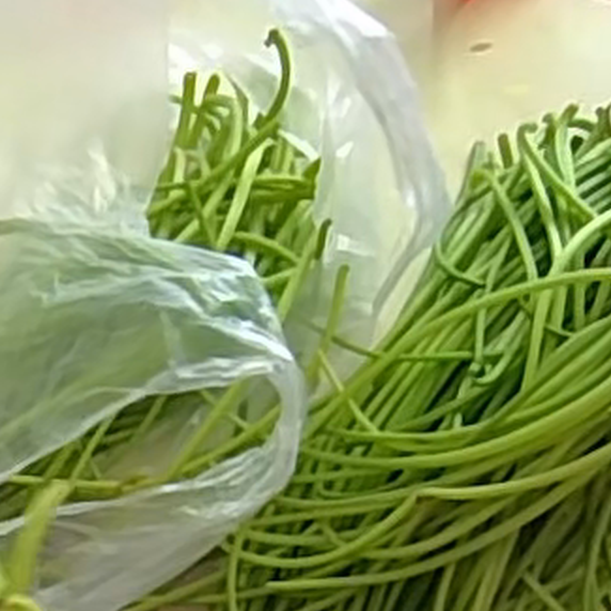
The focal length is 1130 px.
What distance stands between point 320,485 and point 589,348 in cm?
11.5

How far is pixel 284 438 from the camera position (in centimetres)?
41.8

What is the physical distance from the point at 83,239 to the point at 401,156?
0.427ft

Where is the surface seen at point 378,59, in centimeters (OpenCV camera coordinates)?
(2.6, -8.4, 39.9)

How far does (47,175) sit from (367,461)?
0.595 ft

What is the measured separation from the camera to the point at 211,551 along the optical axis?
425mm

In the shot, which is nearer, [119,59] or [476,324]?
[476,324]

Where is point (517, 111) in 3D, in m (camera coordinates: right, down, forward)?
(0.113, -0.102, 0.607)

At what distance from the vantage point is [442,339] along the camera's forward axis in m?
0.457

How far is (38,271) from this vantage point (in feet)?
1.451

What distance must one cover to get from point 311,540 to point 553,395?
10.6 cm

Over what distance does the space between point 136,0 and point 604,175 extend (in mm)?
247

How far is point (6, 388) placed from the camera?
430 mm

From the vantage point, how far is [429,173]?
0.416 m

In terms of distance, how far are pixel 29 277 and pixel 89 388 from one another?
0.056 meters

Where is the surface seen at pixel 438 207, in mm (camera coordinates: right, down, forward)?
(49, -36, 421)

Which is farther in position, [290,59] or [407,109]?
[290,59]

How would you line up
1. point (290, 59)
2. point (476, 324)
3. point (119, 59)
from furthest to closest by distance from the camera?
point (119, 59), point (290, 59), point (476, 324)

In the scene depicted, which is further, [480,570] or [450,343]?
[450,343]

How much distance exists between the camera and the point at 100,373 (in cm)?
41.2

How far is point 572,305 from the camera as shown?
454 mm

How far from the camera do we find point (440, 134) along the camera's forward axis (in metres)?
0.608

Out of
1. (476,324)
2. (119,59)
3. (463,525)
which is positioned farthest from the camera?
(119,59)
